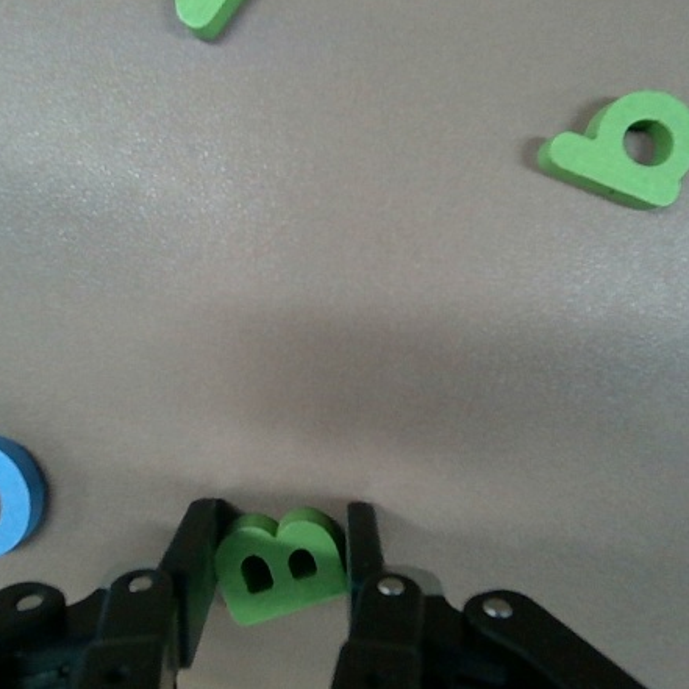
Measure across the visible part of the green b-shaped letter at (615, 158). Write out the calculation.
Physical size ≈ 2.5 cm
Opposite edges: (601, 196), (642, 91)
Apparent size = √((642 - 601)² + (196 - 91)²) = 113 px
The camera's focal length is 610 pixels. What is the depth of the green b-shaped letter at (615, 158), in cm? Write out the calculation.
Depth = focal length × physical size / apparent size = 610 × 2.5 / 113 = 13.5 cm
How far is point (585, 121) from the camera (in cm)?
14.6
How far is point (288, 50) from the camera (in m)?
0.144
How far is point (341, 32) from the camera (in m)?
0.144
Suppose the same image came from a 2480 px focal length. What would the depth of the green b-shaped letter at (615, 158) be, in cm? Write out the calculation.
Depth = focal length × physical size / apparent size = 2480 × 2.5 / 113 = 54.9 cm
